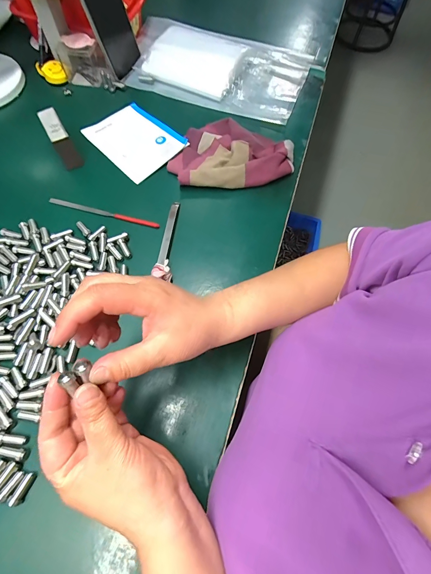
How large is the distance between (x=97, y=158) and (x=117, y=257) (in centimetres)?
18.6

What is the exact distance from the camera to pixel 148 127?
491 millimetres

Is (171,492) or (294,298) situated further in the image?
(294,298)

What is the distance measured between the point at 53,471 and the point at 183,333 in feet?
0.408

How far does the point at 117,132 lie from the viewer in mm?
484

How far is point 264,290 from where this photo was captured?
0.292 meters

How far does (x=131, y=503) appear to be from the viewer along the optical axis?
0.197m

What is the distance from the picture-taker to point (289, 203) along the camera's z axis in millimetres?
434

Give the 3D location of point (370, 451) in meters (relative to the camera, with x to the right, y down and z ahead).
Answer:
(0.091, 0.097, 0.180)

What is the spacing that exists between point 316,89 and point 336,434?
0.580m

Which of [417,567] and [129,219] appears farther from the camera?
[129,219]

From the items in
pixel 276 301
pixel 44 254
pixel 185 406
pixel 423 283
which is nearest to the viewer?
pixel 423 283

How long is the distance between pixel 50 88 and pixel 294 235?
3.161 feet

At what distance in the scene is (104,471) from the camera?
0.660 ft

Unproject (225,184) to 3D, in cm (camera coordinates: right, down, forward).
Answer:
(1.5, -14.4, 42.9)

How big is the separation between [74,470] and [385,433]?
199mm

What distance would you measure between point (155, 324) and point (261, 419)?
12.5cm

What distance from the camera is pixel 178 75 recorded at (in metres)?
0.524

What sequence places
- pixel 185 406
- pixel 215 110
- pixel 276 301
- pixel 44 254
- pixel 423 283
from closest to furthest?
1. pixel 423 283
2. pixel 276 301
3. pixel 185 406
4. pixel 44 254
5. pixel 215 110

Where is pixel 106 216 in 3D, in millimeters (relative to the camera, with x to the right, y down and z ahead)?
(-148, -96, 419)

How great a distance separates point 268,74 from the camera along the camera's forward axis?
1.818 feet

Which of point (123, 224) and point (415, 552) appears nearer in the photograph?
point (415, 552)

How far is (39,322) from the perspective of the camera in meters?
0.347
